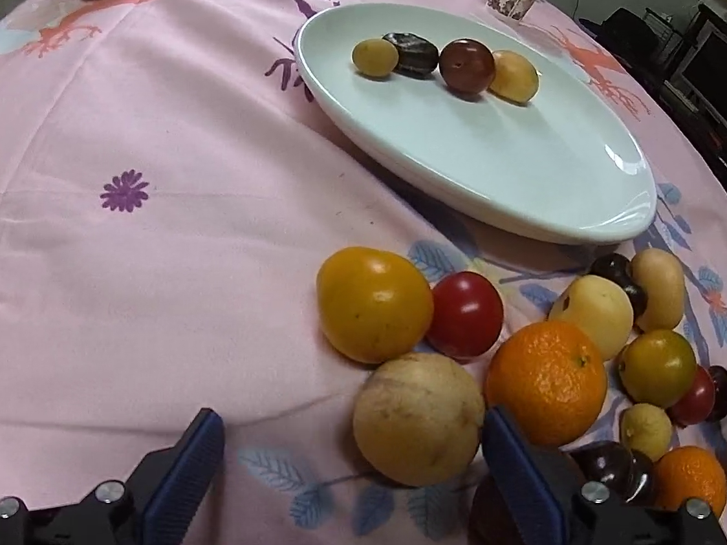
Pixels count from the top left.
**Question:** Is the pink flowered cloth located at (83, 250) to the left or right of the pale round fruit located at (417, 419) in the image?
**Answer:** left

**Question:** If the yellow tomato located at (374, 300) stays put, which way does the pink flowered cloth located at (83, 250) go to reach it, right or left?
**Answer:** right

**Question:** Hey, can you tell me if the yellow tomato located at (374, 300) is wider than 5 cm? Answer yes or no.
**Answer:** no

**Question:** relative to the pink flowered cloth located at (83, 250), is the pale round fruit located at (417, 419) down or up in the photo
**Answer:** down

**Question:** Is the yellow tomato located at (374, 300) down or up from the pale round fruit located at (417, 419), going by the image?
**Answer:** up

